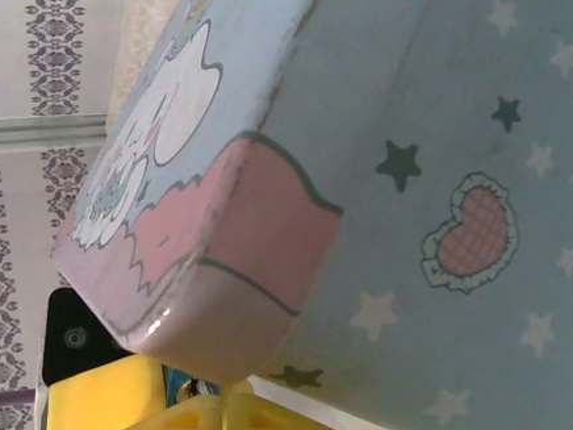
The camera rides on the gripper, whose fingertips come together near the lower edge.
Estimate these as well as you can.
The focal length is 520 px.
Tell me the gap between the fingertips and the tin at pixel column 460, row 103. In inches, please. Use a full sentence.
The straight-line distance between the gripper tips and the tin at pixel column 460, row 103 is 2.6 inches.
